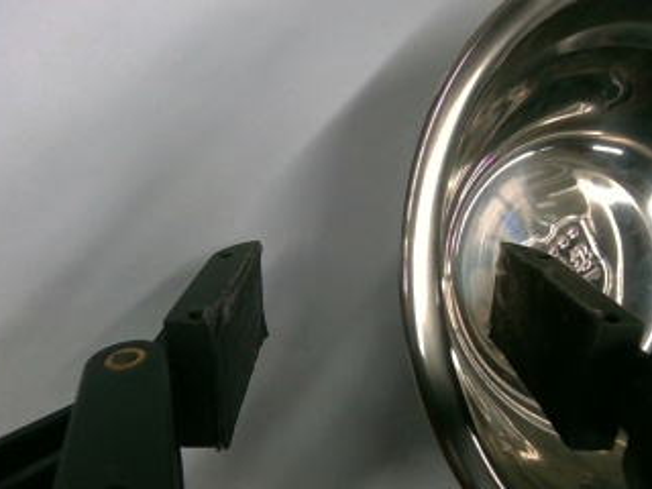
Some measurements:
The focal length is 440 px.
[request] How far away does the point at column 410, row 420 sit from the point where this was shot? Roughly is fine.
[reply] About 12 cm.
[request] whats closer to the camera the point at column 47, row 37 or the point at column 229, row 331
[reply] The point at column 229, row 331.
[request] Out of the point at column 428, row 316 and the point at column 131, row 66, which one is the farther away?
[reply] The point at column 131, row 66.
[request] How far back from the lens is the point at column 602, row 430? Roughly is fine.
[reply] About 7 cm.
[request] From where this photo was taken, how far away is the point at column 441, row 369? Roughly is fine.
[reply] About 7 cm.
